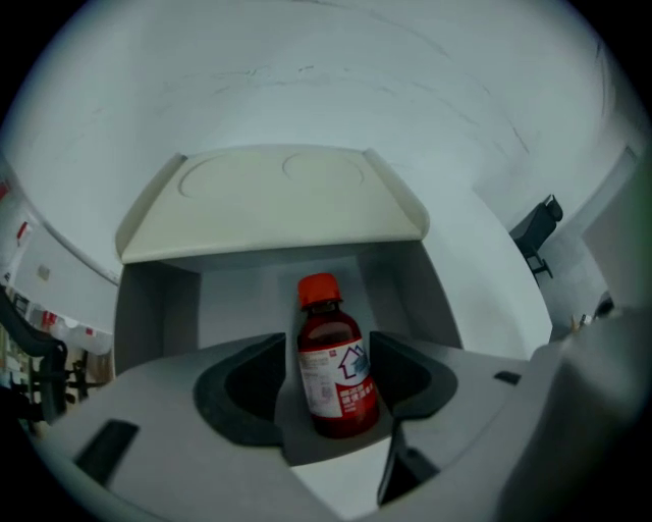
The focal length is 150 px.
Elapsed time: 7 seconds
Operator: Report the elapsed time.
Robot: The elapsed time is 7 seconds.
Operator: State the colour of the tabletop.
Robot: The tabletop is white.
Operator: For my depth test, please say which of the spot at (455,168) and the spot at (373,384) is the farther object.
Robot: the spot at (455,168)
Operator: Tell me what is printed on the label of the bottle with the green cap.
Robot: The bottle's cap is orange-red, not green.
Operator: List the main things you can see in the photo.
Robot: I can see a bottle in an open box, a white table, the gripper's jaws and a dark chair in the background.
